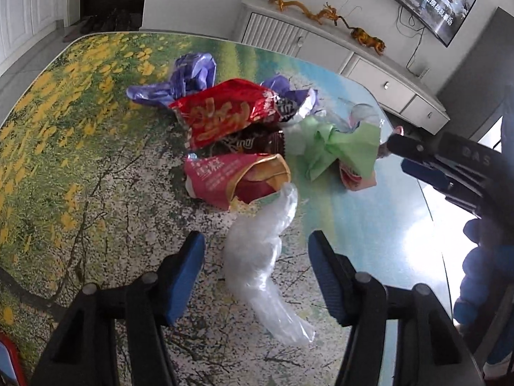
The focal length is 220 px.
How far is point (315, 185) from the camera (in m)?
0.198
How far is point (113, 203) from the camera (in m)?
0.131
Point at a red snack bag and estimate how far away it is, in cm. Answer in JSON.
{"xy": [220, 115], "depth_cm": 14.5}
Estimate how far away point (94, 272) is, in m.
0.102
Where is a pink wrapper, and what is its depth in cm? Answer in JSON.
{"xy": [235, 179], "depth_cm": 13.2}
